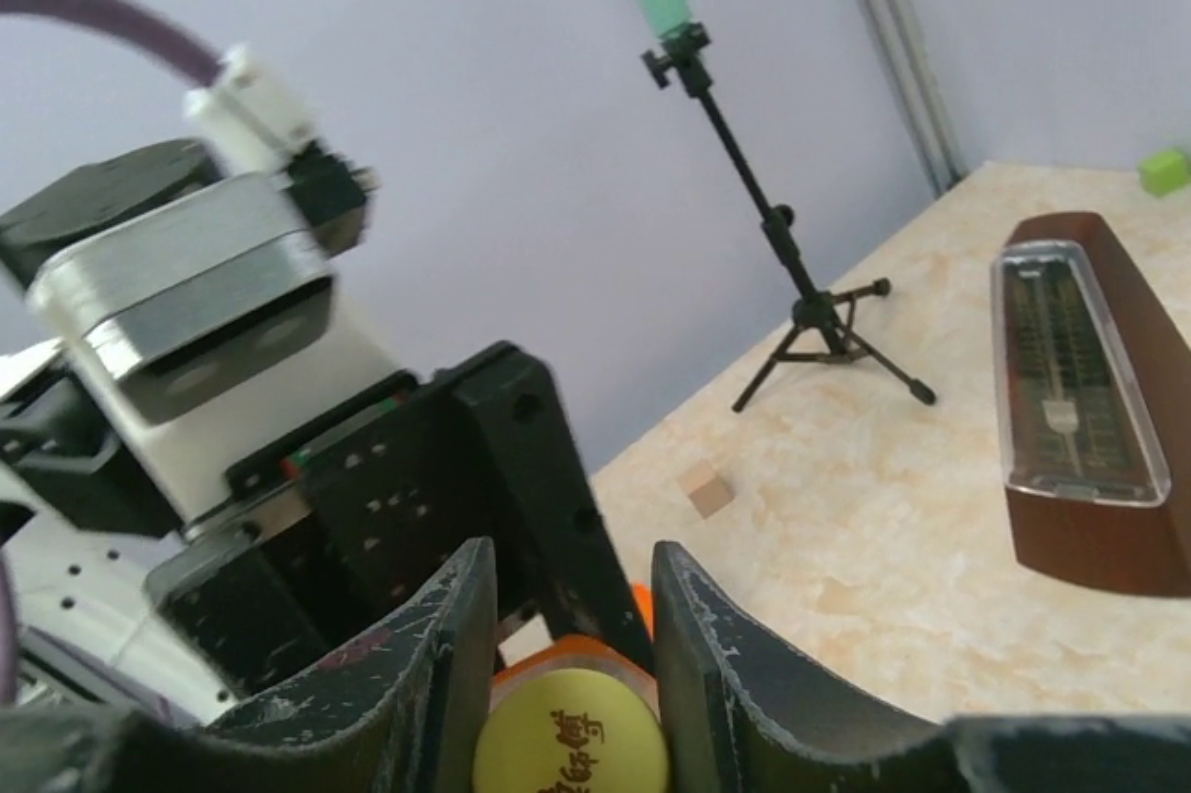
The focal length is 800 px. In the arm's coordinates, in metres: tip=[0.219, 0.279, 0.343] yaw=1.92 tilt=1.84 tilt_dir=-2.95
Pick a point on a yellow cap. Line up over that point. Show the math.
Yellow cap: pixel (568, 756)
Where the gripper would land: below the image
Offset right in the image ≈ 0.002 m
Offset up in the image ≈ -0.045 m, after correcting for the viewing angle (in raw pixels, the point is above the landing spot)
Image right, in the arm's axes = (cos(yaw), sin(yaw)) = (cos(1.92), sin(1.92)) = (-0.342, 0.940)
Image up, in the arm's axes = (-sin(yaw), cos(yaw)) = (-0.940, -0.342)
Move = offset right * image right + offset up * image up = 0.002 * (-0.342, 0.940) + (-0.045) * (-0.940, -0.342) = (0.042, 0.017) m
New position = tip + move = (0.219, 0.279) + (0.042, 0.017) = (0.261, 0.296) m
Length of the move = sqrt(0.042^2 + 0.017^2) = 0.045 m
Lined up already (within 0.02 m)? 0.045 >= 0.02, so no
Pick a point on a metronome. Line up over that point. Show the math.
Metronome: pixel (1119, 444)
Where the gripper would land: below the image
Offset right in the image ≈ 0.172 m
Offset up in the image ≈ 0.212 m
Image right, in the arm's axes = (cos(yaw), sin(yaw)) = (cos(1.92), sin(1.92)) = (-0.342, 0.940)
Image up, in the arm's axes = (-sin(yaw), cos(yaw)) = (-0.940, -0.342)
Move = offset right * image right + offset up * image up = 0.172 * (-0.342, 0.940) + 0.212 * (-0.940, -0.342) = (-0.258, 0.089) m
New position = tip + move = (0.219, 0.279) + (-0.258, 0.089) = (-0.039, 0.368) m
Length of the move = sqrt((-0.258)^2 + 0.089^2) = 0.273 m
Lined up already (within 0.02 m)? 0.273 >= 0.02, so no
